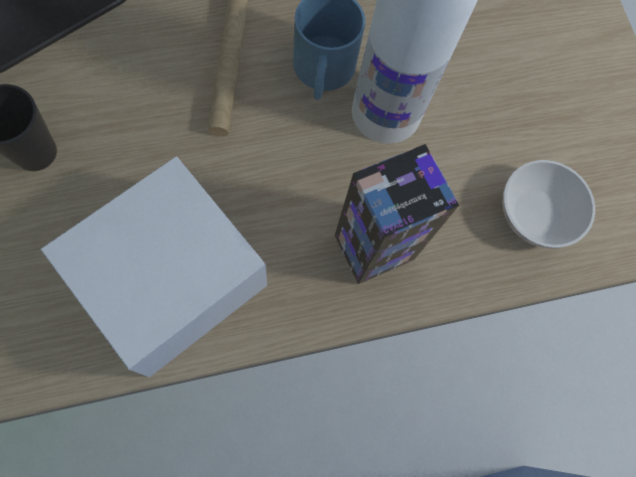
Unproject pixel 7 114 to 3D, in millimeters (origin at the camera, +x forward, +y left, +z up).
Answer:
(670, 346, 138)

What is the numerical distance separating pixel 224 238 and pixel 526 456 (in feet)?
4.106

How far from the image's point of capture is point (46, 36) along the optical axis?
747mm

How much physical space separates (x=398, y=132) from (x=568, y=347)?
1.150 metres

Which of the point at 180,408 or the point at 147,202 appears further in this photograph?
the point at 180,408

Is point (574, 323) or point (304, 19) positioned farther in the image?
point (574, 323)

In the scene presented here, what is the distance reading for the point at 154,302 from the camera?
1.875 ft

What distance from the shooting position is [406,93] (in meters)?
0.632

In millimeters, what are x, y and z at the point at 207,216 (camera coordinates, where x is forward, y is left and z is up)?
(600, 111, 22)

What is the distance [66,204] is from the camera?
69.5cm

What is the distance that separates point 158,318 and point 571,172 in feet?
1.622

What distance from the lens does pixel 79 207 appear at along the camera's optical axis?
69.5cm

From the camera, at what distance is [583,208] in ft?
2.325

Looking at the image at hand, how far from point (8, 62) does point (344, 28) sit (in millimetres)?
414

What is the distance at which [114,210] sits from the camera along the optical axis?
596 millimetres

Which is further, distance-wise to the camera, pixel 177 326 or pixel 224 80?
pixel 224 80

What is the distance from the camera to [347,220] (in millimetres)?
617
